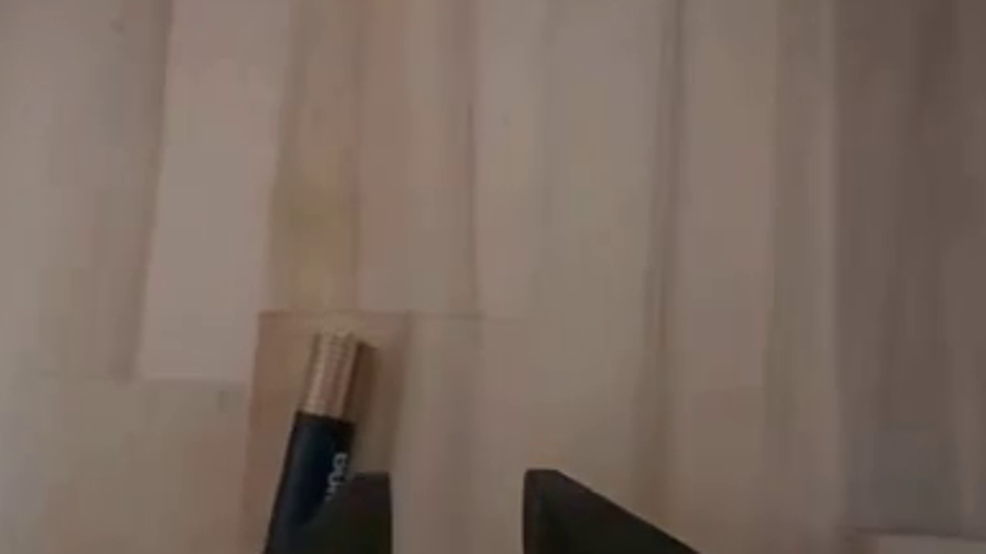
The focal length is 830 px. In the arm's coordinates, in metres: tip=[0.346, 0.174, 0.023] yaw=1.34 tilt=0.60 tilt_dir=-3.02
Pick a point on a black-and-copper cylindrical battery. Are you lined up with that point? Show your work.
Black-and-copper cylindrical battery: at (323, 425)
Going straight down, the gripper lands at: (467, 516)
Offset right in the picture ≈ -0.021 m
Offset up in the picture ≈ 0.014 m
Picture right, in the arm's axes = (cos(yaw), sin(yaw)) = (cos(1.34), sin(1.34)) = (0.229, 0.973)
Picture up, in the arm's axes = (-sin(yaw), cos(yaw)) = (-0.973, 0.229)
Move = offset right × picture right + offset up × picture up = -0.021 × (0.229, 0.973) + 0.014 × (-0.973, 0.229) = (-0.018, -0.017) m
New position = tip + move = (0.346, 0.174) + (-0.018, -0.017) = (0.328, 0.157) m
Distance to move = √((-0.018)² + (-0.017)²) = 0.025 m
Lined up (within 0.02 m)? 0.025 ≥ 0.02, so no
